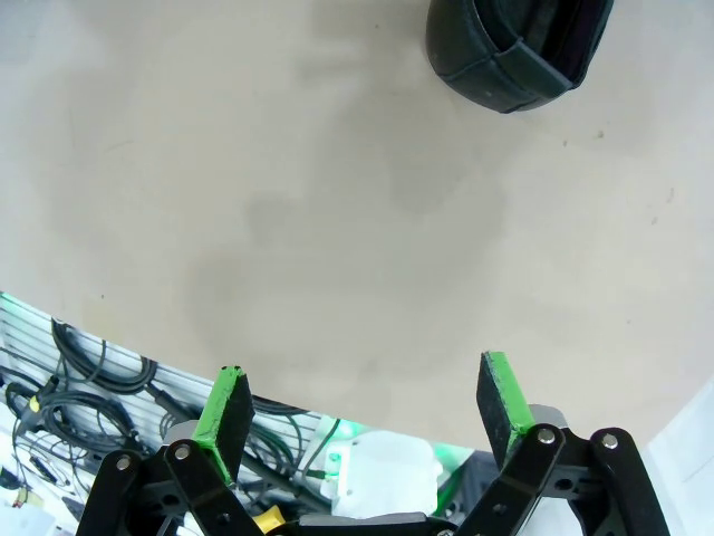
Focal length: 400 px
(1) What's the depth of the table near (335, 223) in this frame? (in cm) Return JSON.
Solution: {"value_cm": 25}
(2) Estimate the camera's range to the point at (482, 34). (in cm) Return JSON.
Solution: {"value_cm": 12}
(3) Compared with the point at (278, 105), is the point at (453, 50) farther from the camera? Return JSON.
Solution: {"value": false}
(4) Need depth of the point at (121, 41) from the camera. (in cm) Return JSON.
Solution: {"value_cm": 19}
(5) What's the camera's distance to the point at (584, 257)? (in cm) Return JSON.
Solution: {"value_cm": 25}
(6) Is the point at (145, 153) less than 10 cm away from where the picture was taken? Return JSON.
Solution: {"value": false}
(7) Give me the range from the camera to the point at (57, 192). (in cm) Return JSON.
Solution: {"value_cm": 24}
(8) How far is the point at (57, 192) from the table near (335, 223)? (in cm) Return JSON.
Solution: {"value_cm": 21}
